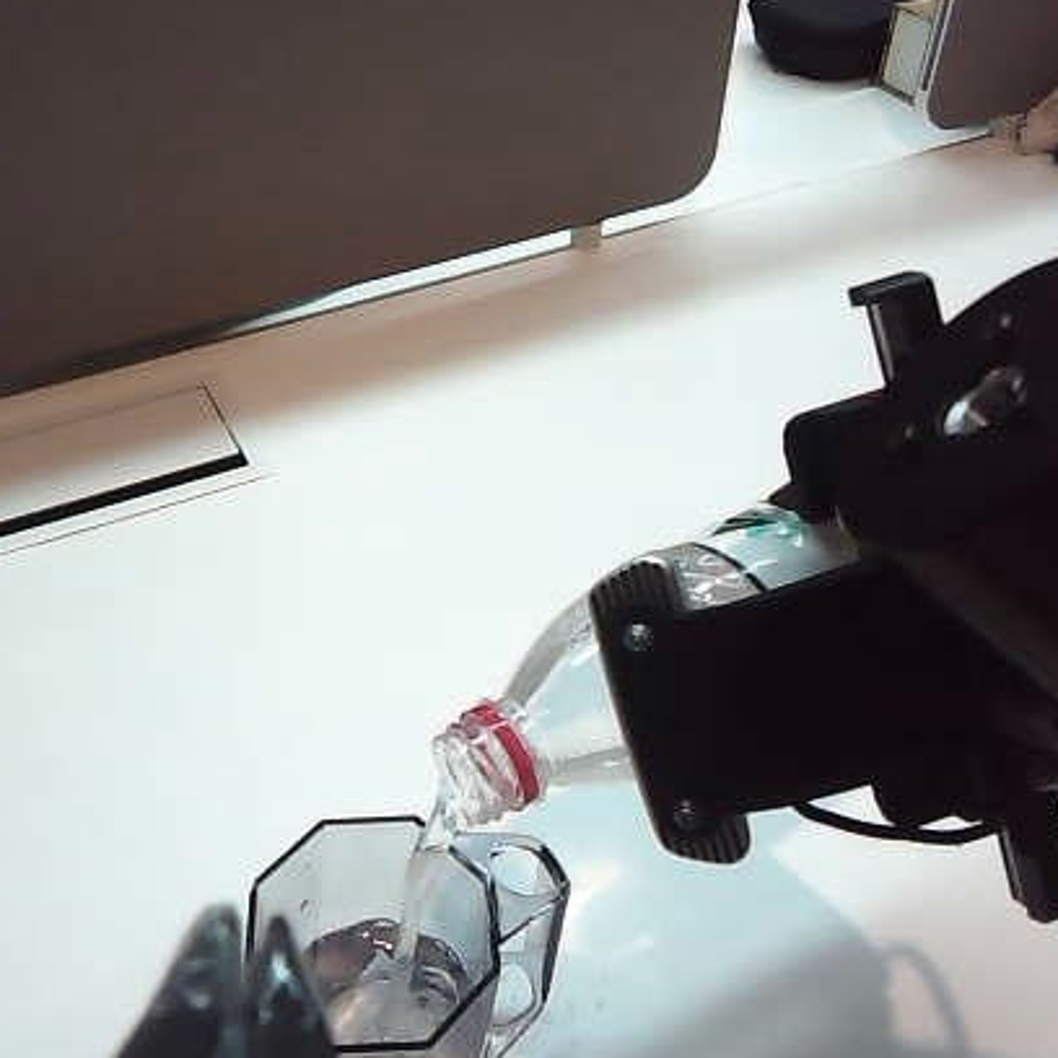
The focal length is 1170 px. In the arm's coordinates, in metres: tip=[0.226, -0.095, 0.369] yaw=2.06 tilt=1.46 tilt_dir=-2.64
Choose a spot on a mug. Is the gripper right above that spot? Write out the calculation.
Mug: at (382, 955)
Spot straight below the gripper: below the image
Offset right in the image ~ -0.011 m
Offset up in the image ~ 0.198 m
Image right, in the arm's axes = (cos(yaw), sin(yaw)) = (cos(2.06), sin(2.06)) = (-0.470, 0.883)
Image up, in the arm's axes = (-sin(yaw), cos(yaw)) = (-0.883, -0.470)
Move = offset right * image right + offset up * image up = -0.011 * (-0.470, 0.883) + 0.198 * (-0.883, -0.470) = (-0.170, -0.103) m
Target = tip + move = (0.226, -0.095) + (-0.170, -0.103) = (0.056, -0.198) m
Length of the move = sqrt((-0.170)**2 + (-0.103)**2) = 0.199 m
Lined up (within 0.02 m)? 0.199 >= 0.02, so no
